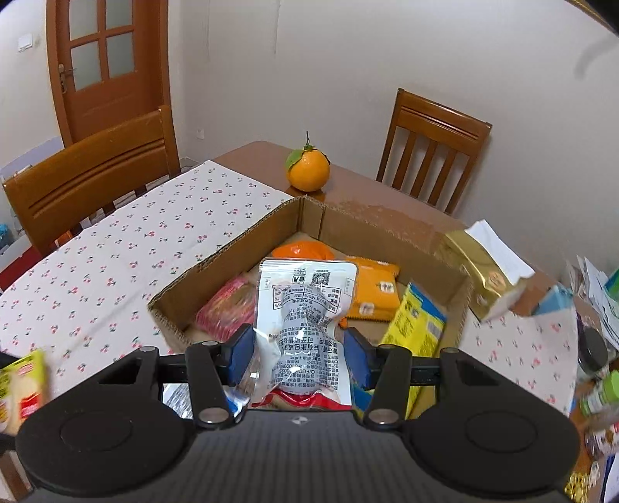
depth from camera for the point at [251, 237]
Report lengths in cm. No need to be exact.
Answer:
Approximately 33 cm.
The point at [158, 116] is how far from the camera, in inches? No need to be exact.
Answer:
It's about 19 in away.
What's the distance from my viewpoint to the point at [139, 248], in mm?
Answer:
The camera is 381 mm from the point at [139, 248].
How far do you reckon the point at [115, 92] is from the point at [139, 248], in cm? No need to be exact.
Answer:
I get 171 cm.
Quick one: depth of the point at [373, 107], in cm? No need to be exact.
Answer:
Roughly 106 cm from the viewpoint.
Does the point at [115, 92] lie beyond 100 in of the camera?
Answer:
no
